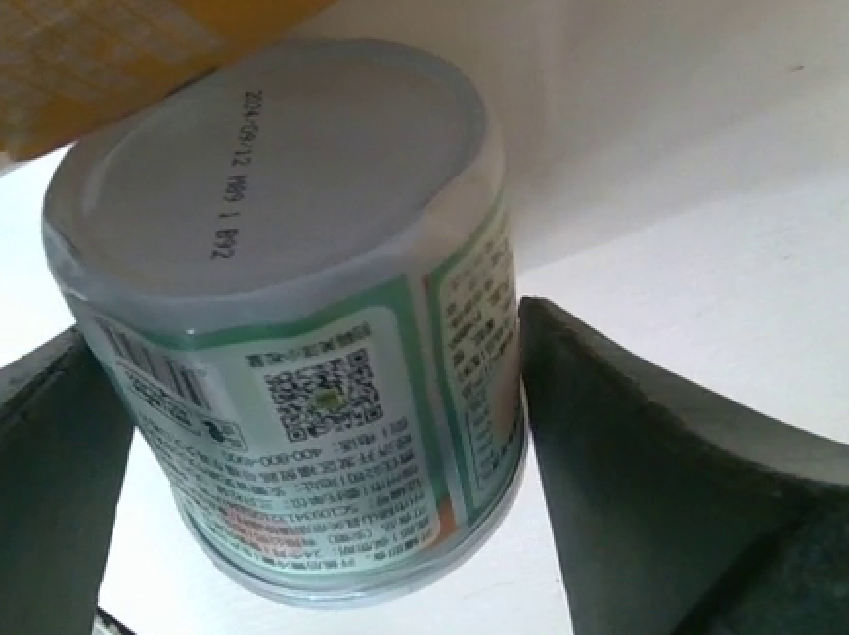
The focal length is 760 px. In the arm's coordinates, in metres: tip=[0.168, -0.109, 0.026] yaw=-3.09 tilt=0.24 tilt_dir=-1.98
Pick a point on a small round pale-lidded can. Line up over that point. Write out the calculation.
Small round pale-lidded can: pixel (280, 256)
Going straight down, the gripper lands at: (329, 318)
Gap right in the image ~ -0.009 m
Gap up in the image ~ 0.050 m
Image right, in the arm's axes = (cos(yaw), sin(yaw)) = (cos(-3.09), sin(-3.09)) = (-0.999, -0.052)
Image up, in the arm's axes = (-sin(yaw), cos(yaw)) = (0.052, -0.999)
Move = gap right * image right + gap up * image up = -0.009 * (-0.999, -0.052) + 0.050 * (0.052, -0.999) = (0.012, -0.049) m
Target = tip + move = (0.168, -0.109) + (0.012, -0.049) = (0.180, -0.158) m
Length of the move = sqrt(0.012**2 + (-0.049)**2) = 0.050 m
Already lined up (within 0.02 m)? 0.050 >= 0.02, so no
